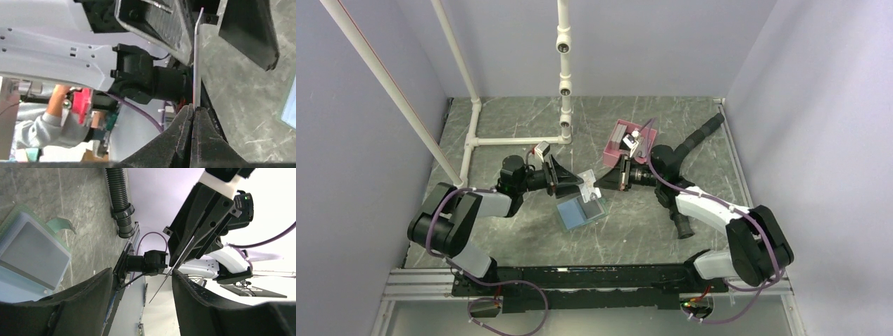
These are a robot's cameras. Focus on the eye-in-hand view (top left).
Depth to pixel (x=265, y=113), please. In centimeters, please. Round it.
35 cm
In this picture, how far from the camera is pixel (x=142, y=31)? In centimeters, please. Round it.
20 cm
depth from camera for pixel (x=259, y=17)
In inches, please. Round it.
8 in
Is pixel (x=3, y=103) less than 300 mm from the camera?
no
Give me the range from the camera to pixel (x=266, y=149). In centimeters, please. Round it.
34 cm
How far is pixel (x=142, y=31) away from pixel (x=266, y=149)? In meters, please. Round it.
0.23 m
